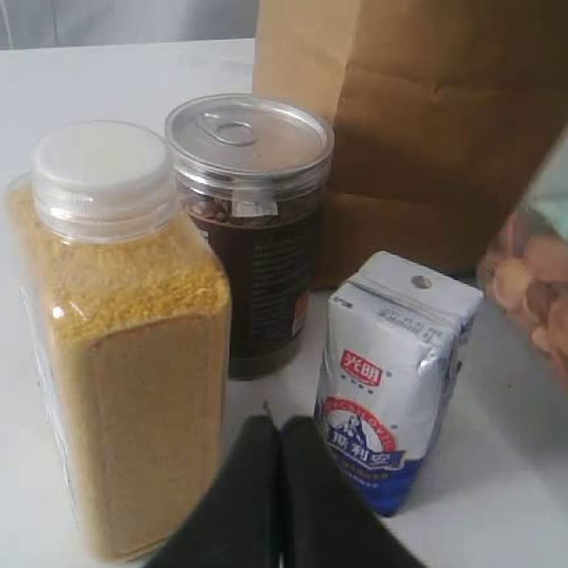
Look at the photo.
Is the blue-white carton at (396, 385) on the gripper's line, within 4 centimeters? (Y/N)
N

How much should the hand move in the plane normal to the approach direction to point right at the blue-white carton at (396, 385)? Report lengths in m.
right by 0.042 meters and down by 0.040 meters

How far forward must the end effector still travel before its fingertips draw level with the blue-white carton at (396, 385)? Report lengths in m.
0.101 meters

